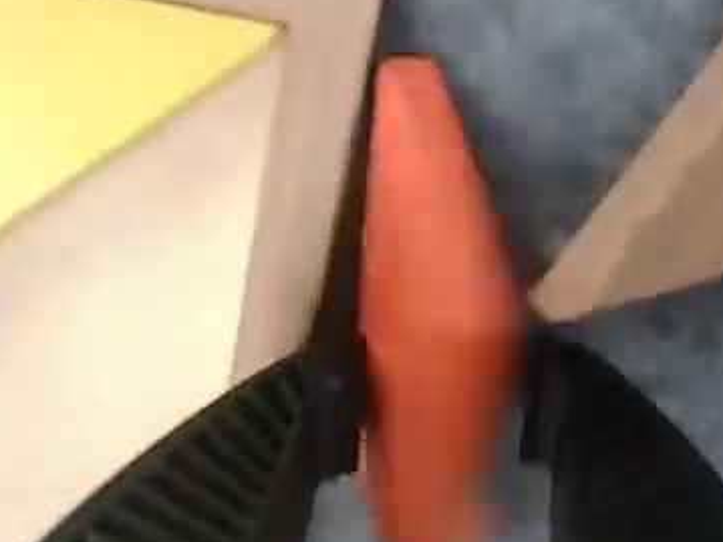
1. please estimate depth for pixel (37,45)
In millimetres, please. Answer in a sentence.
The camera sees pixel (37,45) at a depth of 105 mm.
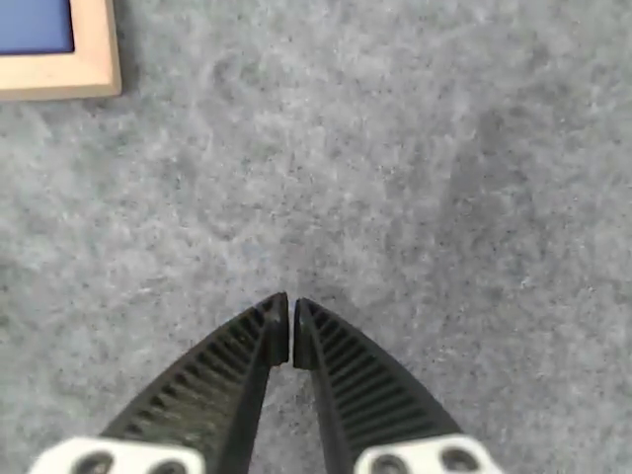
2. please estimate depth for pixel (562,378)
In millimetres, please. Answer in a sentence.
The camera sees pixel (562,378) at a depth of 149 mm.
